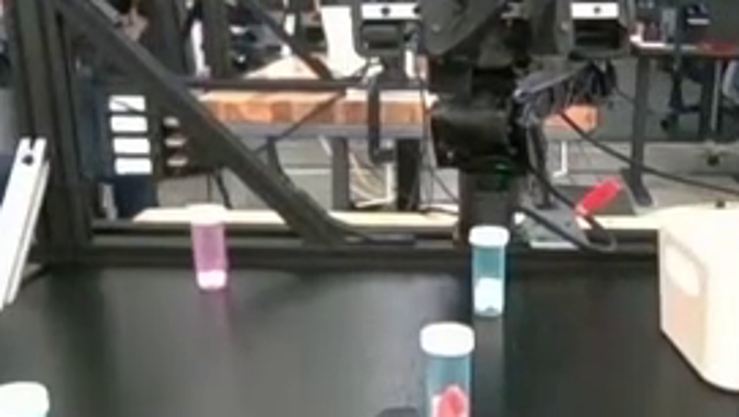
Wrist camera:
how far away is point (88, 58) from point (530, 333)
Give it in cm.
42.4 cm.

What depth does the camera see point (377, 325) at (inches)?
25.0 in.

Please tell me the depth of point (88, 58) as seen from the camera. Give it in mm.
772 mm.

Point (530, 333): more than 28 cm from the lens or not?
Yes.

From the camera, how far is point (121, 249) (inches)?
31.2 in.

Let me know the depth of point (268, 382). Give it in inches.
21.8 in.

